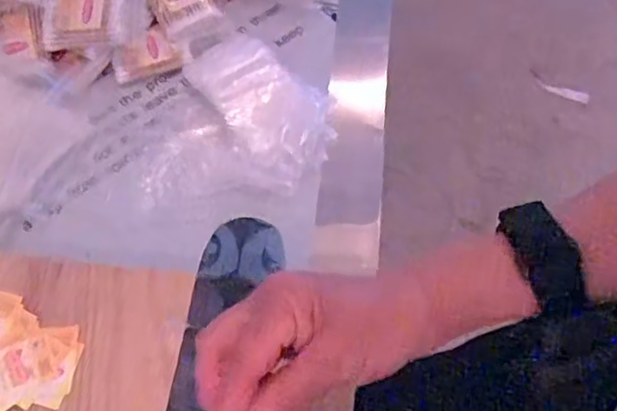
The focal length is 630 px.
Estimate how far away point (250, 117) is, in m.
0.537
